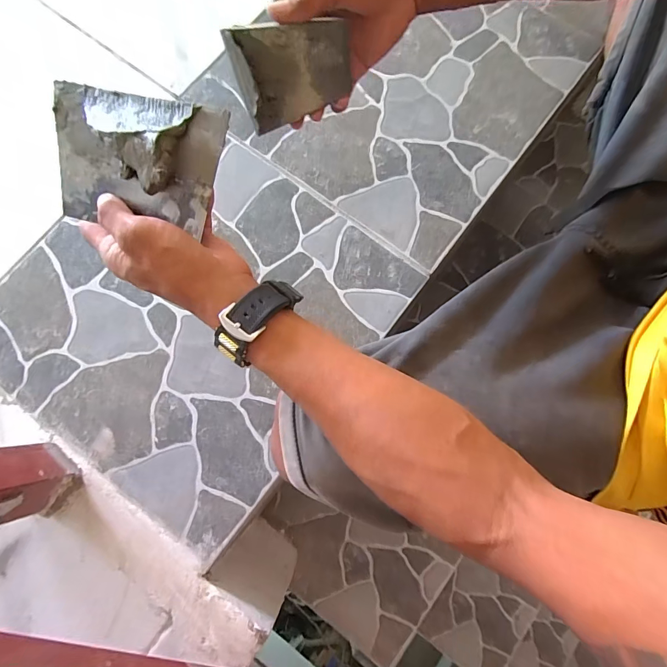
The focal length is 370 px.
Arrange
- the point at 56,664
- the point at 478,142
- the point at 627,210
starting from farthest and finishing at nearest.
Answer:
1. the point at 478,142
2. the point at 627,210
3. the point at 56,664

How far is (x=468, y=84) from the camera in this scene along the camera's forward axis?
0.49 m

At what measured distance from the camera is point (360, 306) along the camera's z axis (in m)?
0.43

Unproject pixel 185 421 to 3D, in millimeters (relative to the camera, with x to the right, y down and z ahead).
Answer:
(-162, 97, 409)

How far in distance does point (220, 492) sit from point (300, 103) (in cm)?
39.9

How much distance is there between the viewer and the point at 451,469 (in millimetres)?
228

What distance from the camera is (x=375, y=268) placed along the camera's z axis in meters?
0.44

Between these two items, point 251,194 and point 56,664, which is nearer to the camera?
point 56,664

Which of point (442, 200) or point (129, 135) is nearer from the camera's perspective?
point (129, 135)

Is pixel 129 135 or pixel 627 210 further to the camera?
pixel 627 210

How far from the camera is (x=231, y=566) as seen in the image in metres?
0.44

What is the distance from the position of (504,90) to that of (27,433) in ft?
2.33

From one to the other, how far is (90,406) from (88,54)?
469mm

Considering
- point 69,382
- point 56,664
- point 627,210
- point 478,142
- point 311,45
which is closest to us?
point 56,664

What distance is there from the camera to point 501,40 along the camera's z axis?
499 mm

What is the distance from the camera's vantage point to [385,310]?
431mm

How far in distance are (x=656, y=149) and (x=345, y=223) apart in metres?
0.33

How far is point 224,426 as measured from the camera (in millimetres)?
408

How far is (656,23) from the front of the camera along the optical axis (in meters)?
0.39

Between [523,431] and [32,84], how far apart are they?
756 mm

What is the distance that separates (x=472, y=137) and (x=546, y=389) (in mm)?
338

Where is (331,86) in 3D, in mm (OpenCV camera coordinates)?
(-2, -231, 348)

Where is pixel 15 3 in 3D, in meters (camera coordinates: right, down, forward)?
(-0.436, -0.452, 0.509)
